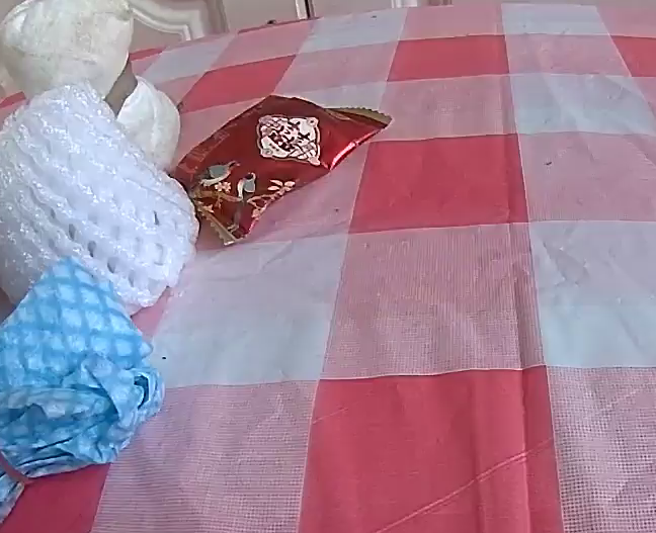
What's the distance from my viewpoint to pixel column 149, row 163? Report lengths in cm.
=> about 18.3 centimeters
What's farther from the viewpoint: pixel column 464, row 165 or pixel column 381, row 22?
=> pixel column 381, row 22
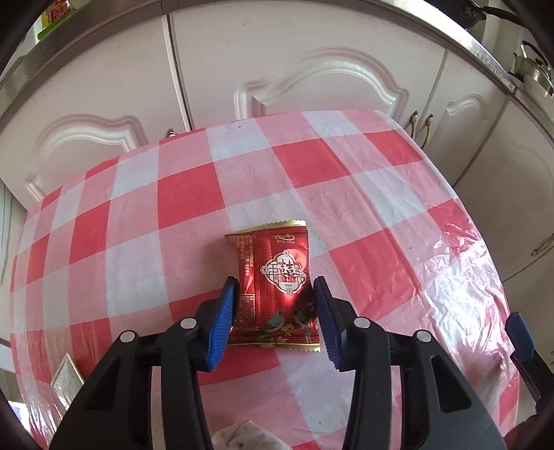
What's the distance from my viewpoint to pixel column 407, row 303? Report lengths in cm.
=> about 12.2 centimeters
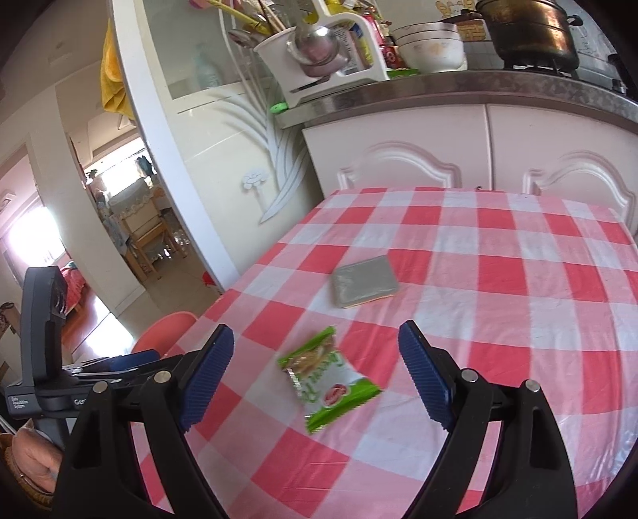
What's the distance from my viewpoint to pixel column 136, row 271? Report lengths in cm.
=> about 195.0 centimeters
